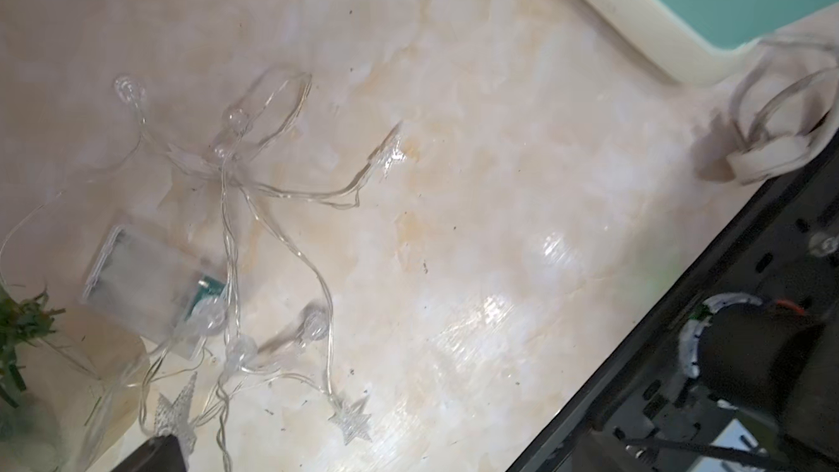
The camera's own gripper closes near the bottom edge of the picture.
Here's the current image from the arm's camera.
the star @ (174, 411) side-to-side offset relative to the gripper - Left by 13.0 cm
fingers to the star @ (174, 411) forward along the gripper's pointing direction - 13.3 cm
